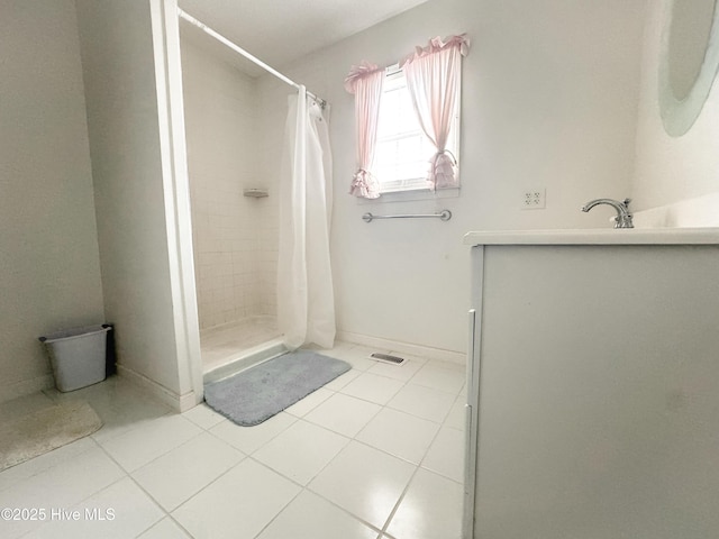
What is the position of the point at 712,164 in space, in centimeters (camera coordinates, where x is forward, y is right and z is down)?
(72, 96, -28)

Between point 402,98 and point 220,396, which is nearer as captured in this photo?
point 220,396

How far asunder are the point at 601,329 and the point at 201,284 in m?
2.56

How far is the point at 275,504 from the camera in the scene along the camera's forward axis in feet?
2.75

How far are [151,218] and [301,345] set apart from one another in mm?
1250

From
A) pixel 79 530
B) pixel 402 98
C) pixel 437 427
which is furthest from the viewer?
pixel 402 98

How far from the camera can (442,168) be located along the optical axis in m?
1.63

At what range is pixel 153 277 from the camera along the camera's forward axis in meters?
1.36

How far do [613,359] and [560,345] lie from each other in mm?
86

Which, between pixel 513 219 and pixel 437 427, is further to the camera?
pixel 513 219

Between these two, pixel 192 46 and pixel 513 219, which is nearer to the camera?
pixel 513 219

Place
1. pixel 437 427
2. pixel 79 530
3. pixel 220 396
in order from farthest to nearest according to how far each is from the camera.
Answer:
pixel 220 396
pixel 437 427
pixel 79 530

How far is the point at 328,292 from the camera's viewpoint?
2.08m

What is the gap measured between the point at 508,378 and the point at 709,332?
0.33 m

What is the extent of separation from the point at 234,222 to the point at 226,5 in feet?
5.10

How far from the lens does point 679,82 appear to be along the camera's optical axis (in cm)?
90

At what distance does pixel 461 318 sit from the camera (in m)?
1.75

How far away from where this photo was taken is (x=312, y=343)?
2166 mm

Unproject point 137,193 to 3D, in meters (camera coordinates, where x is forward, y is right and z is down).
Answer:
(1.38, -1.15, -0.39)

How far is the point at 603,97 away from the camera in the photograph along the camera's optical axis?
4.29 ft

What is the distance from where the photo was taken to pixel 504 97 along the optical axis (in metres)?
1.52

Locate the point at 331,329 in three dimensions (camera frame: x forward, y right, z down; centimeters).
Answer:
(210, -22, 47)

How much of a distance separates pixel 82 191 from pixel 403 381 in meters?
2.28
